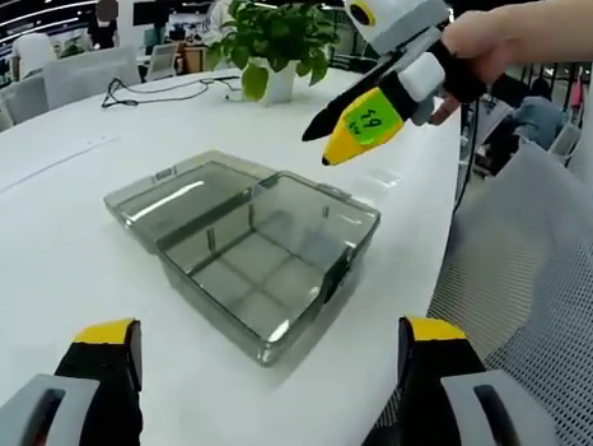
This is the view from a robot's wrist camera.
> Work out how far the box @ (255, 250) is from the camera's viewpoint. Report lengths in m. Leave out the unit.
0.247
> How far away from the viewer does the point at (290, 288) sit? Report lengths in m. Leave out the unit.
0.218
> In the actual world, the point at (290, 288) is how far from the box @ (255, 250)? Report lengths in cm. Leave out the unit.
5.3
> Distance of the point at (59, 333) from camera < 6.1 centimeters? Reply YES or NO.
NO
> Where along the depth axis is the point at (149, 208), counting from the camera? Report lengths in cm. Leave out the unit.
23.5
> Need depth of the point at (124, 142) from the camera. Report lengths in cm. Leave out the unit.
41.2
